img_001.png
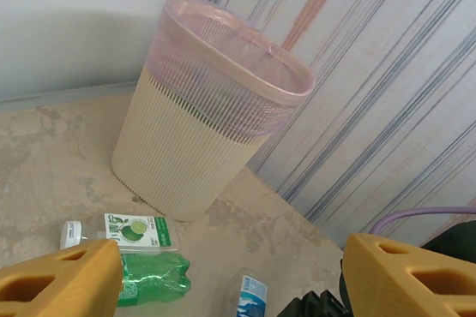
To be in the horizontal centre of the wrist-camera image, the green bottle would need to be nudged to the right.
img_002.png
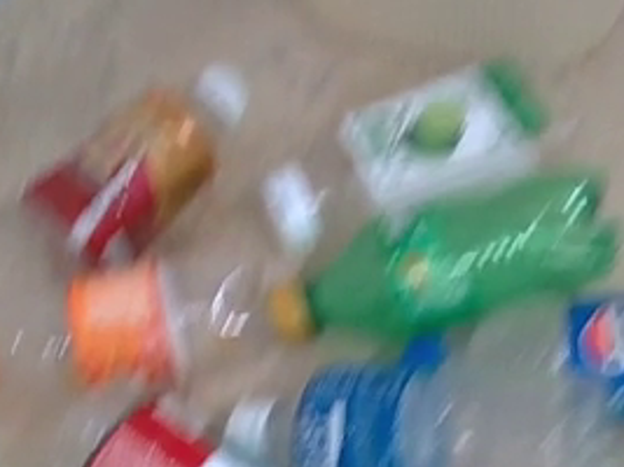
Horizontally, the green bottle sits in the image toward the right.
